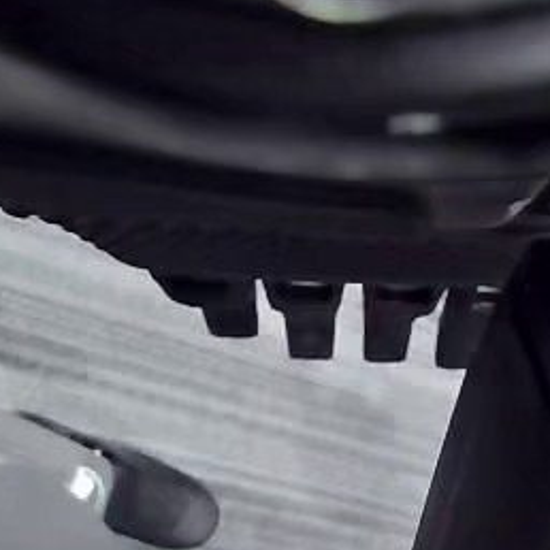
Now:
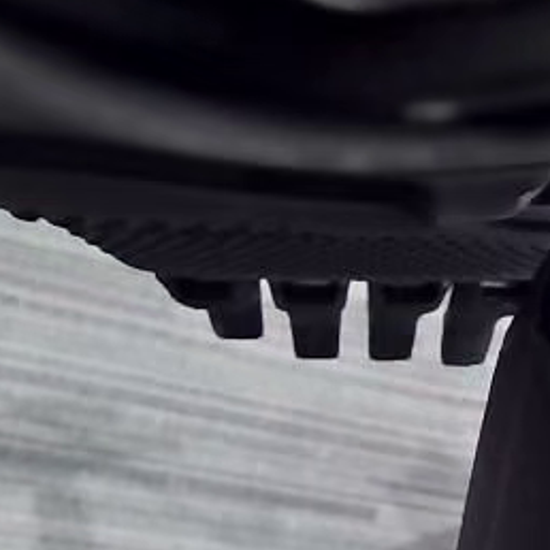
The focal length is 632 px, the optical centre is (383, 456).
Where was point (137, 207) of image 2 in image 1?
on the gripper
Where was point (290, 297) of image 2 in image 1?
on the gripper
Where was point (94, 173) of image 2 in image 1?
on the gripper
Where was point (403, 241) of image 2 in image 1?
on the gripper
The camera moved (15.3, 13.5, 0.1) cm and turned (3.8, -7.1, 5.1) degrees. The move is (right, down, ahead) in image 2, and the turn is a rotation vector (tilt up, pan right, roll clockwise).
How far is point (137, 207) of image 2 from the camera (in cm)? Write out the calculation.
In image 1: it moves with the camera, so can't triangulate
Depth by eye ≈ 5.8 cm
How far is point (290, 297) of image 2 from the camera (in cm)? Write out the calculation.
In image 1: it moves with the camera, so can't triangulate
Depth by eye ≈ 10.8 cm
